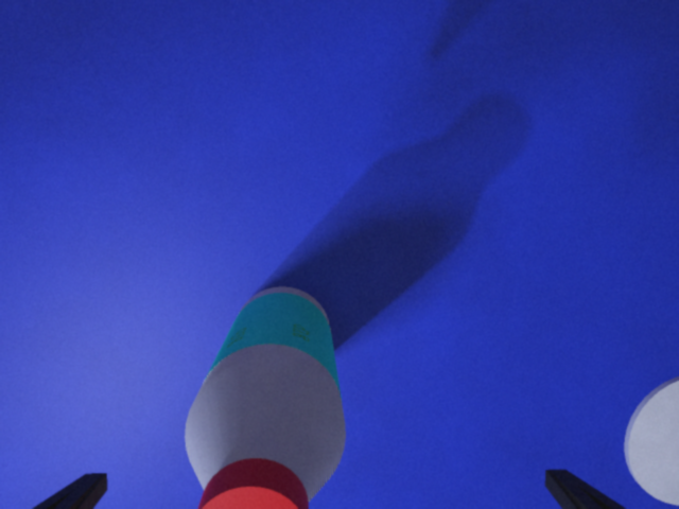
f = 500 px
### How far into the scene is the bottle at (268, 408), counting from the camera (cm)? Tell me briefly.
Looking through the camera, the bottle at (268, 408) is about 15.7 cm away.

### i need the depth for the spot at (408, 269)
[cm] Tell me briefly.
From the lens, the spot at (408, 269) is about 29.5 cm away.

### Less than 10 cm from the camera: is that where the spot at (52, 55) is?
nope

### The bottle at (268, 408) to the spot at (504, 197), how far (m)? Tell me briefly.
As the crow flies, the bottle at (268, 408) to the spot at (504, 197) is 0.198 m.

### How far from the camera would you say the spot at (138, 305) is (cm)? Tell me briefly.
Along the camera's viewing axis, the spot at (138, 305) is 28.8 cm out.

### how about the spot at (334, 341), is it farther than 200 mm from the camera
yep

